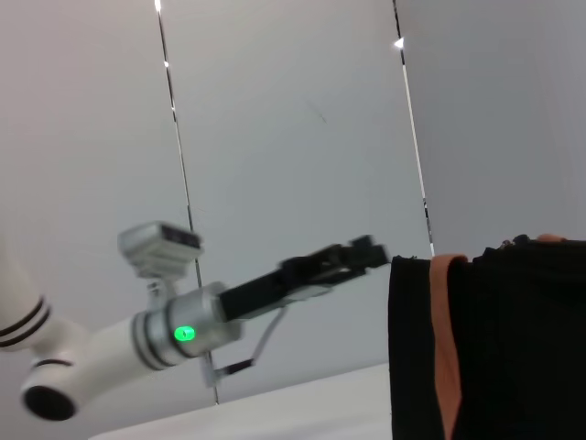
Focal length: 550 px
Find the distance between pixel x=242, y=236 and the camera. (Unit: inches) 35.2in from the camera.
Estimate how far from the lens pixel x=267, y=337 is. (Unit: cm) It's 89.8cm away.
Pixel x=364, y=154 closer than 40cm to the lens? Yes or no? No.
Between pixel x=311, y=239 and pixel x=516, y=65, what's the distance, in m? Close to 0.400m.
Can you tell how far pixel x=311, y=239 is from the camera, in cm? The depth is 92.2cm.
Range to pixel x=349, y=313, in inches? It's 36.8in away.
